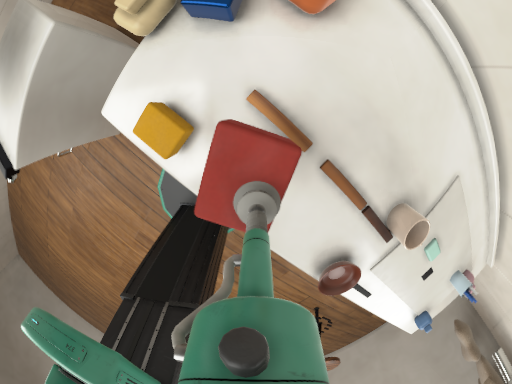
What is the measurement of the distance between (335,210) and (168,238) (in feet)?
2.210

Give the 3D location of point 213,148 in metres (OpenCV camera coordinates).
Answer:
(-0.037, -0.038, 0.168)

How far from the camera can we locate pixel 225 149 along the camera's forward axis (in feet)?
0.550

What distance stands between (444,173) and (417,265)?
0.289 metres

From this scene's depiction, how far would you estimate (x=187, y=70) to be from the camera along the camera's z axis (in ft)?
0.901

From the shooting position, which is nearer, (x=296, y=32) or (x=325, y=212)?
(x=296, y=32)

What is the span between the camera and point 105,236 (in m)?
1.501

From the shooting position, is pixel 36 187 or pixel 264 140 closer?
pixel 264 140

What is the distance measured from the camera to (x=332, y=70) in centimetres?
27.2

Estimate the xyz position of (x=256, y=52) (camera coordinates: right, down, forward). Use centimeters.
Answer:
(0.1, -22.3, 26.4)

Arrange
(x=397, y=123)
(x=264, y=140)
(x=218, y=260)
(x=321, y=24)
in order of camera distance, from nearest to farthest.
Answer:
(x=264, y=140)
(x=321, y=24)
(x=397, y=123)
(x=218, y=260)

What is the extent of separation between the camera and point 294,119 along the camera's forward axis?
0.307 metres

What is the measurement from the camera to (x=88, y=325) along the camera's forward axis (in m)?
2.477

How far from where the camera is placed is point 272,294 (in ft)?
0.280

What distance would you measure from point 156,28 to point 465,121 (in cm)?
71.8

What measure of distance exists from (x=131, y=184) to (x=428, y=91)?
1660mm

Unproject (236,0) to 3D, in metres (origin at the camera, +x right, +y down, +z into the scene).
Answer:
(-0.029, -0.285, 0.197)

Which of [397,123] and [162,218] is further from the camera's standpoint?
[162,218]

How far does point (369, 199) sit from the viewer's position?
36.1 centimetres

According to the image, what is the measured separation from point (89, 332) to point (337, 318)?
4.760 meters

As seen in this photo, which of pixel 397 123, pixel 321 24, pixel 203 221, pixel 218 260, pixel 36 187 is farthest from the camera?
pixel 36 187

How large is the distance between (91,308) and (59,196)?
2290mm

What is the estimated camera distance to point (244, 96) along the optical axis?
0.294m
